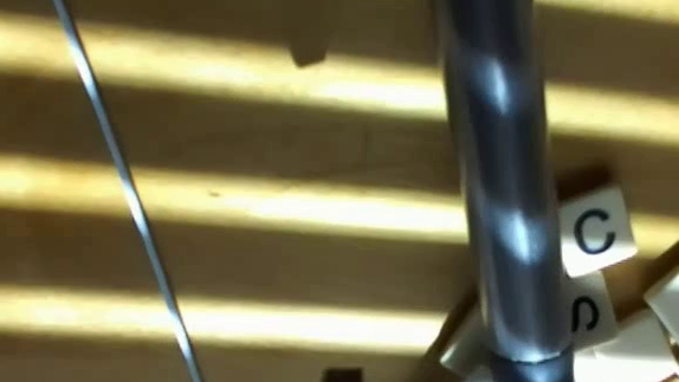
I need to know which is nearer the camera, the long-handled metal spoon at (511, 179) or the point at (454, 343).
the long-handled metal spoon at (511, 179)
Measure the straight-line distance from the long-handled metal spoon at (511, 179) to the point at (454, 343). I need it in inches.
2.1 in
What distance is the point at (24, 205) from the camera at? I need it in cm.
19.7 cm
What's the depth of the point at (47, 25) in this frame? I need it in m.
0.192 m
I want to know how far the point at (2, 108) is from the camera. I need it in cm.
19.4 cm
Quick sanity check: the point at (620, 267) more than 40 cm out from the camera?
no
